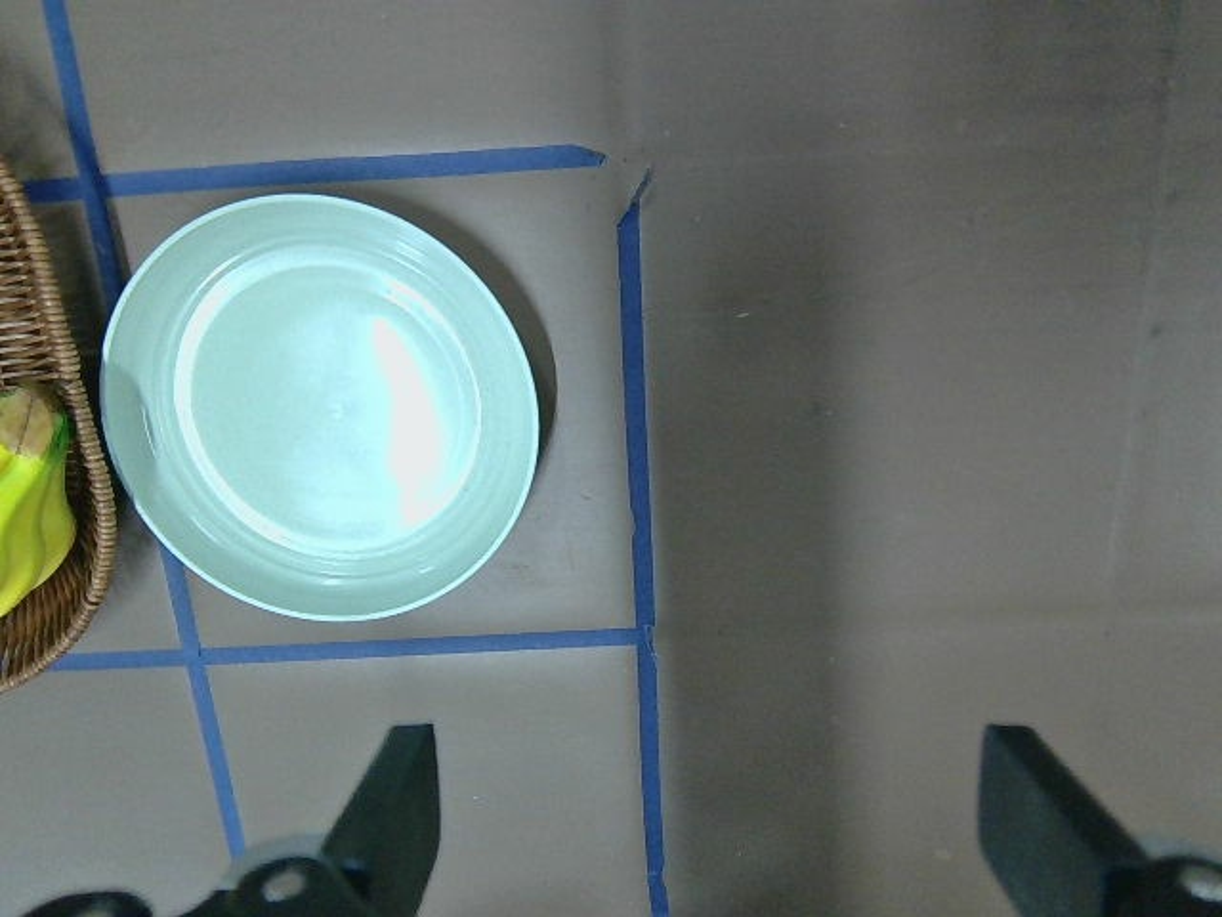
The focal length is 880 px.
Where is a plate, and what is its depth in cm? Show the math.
Pixel: (319, 405)
Opposite edges: (104, 407), (537, 407)
Size in pixels = 537 − 104 = 433 px
True size ≈ 19.6 cm
Distance from the camera = focal length × true size / size in pixels = 880 × 19.6 / 433 = 39.8 cm
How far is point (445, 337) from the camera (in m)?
0.406
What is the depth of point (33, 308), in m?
0.399
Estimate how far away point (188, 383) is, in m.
0.411
